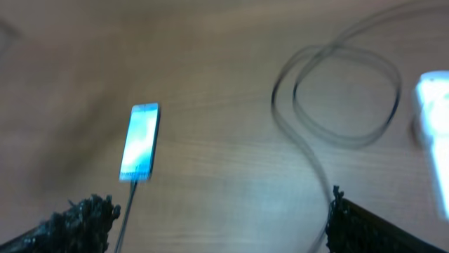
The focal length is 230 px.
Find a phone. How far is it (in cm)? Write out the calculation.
Position in the image: (137, 159)
Edge pixels: (134, 180), (146, 104)
Apparent size = √((146 − 134)² + (180 − 104)²) = 77 px
Physical size ≈ 17.3 cm
Depth = focal length × physical size ÷ apparent size = 230 × 17.3 ÷ 77 = 51.7 cm
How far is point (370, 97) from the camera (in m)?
0.399
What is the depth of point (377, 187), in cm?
34.8
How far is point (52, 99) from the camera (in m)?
0.649
